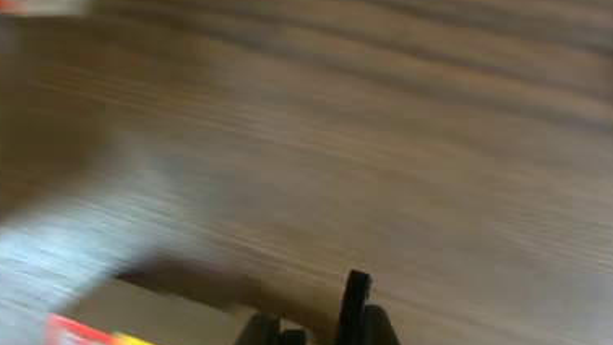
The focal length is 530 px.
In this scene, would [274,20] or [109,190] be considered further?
[109,190]

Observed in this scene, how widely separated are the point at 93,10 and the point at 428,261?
5.64 inches

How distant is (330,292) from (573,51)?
10.7 cm

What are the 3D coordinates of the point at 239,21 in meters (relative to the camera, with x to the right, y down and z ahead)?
(-0.022, -0.048, 0.165)

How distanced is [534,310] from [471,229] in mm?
32

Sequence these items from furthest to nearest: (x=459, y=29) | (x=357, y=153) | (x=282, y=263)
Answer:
(x=282, y=263)
(x=357, y=153)
(x=459, y=29)

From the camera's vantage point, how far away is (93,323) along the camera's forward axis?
0.19 meters

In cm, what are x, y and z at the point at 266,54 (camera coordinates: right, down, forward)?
(-1.3, -3.8, 16.6)

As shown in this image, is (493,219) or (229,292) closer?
(493,219)

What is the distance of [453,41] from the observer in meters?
0.15

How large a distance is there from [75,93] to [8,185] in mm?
59

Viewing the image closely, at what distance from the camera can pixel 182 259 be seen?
0.20 metres

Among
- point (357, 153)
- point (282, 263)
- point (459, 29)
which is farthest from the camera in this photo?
point (282, 263)

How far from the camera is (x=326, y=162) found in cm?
17.1

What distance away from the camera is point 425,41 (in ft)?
0.49

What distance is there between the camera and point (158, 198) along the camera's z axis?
0.644ft

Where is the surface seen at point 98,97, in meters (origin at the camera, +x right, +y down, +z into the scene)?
(-0.078, -0.028, 0.191)

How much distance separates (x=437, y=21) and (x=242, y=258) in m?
0.10

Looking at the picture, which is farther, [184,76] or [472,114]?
[184,76]

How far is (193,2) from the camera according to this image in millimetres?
168

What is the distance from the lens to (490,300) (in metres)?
0.17

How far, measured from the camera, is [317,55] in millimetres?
161

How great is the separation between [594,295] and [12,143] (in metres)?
0.22
